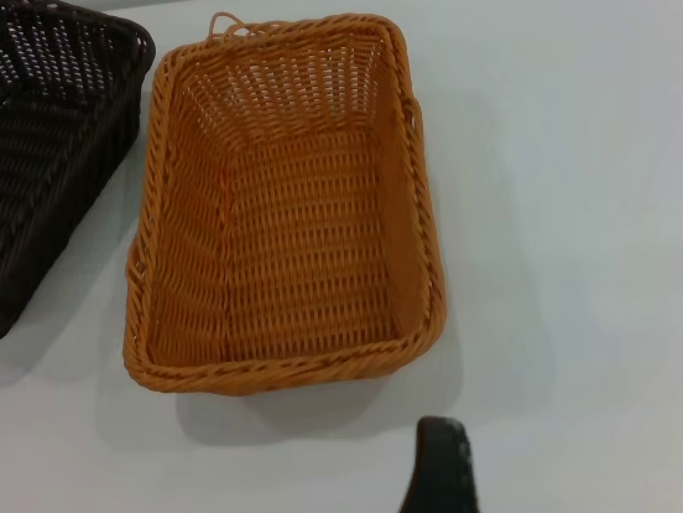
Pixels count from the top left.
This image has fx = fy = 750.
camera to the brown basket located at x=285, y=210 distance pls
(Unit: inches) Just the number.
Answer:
23.2
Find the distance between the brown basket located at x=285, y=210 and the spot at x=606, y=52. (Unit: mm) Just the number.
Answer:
296
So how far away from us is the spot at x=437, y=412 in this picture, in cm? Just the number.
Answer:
48.9
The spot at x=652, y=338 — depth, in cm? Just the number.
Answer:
49.1
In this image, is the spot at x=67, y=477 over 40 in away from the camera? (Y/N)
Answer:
N
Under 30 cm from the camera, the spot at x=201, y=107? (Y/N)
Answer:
N
